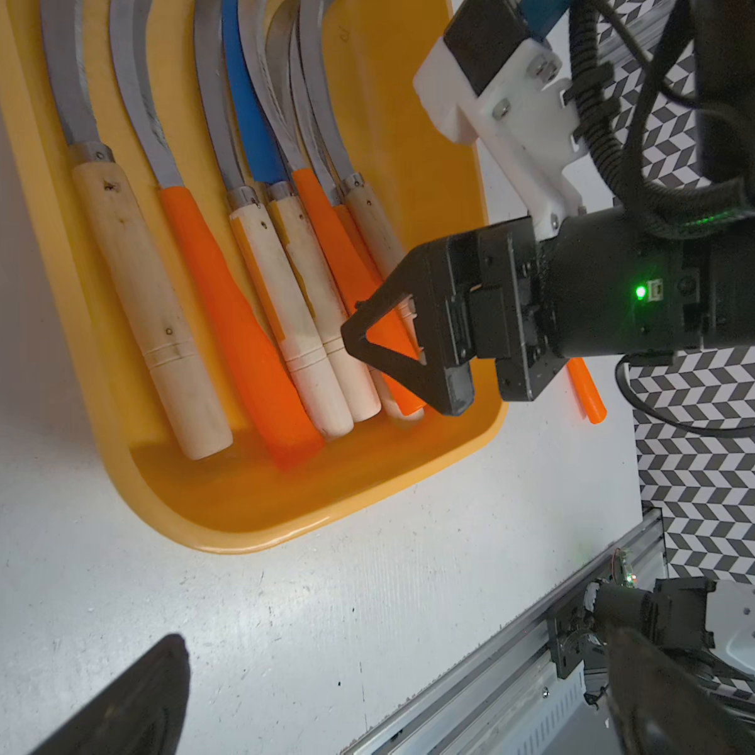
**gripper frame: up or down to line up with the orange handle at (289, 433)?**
Down.

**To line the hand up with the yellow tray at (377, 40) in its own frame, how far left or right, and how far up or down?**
Right: 0.008 m, up: 0.163 m.

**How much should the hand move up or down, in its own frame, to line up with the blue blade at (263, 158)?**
Up: 0.092 m.

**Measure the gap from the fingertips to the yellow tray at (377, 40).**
~0.351 m.

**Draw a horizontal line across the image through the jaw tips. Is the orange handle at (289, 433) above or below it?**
Above.

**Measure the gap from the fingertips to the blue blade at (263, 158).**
~0.238 m.

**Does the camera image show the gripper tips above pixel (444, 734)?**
Yes.

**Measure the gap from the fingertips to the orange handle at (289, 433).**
~0.146 m.

